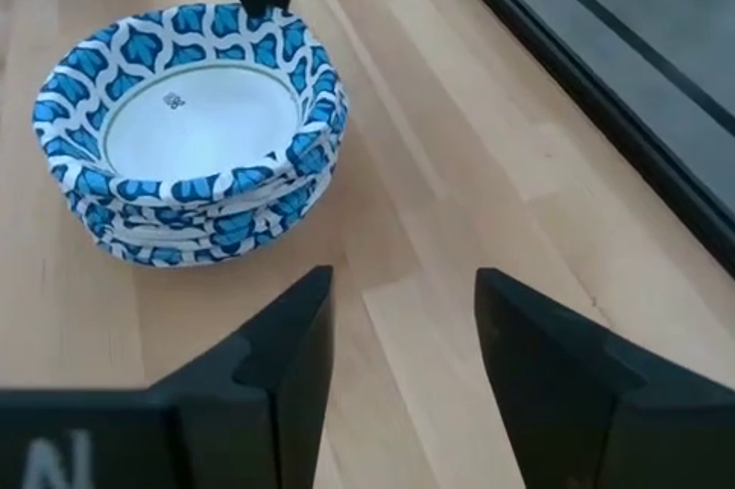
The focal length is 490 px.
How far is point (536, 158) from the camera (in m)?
0.371
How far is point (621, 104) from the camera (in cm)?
39.4
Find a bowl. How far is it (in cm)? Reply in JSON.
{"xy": [190, 108], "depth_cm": 34.9}
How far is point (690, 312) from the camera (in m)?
0.295
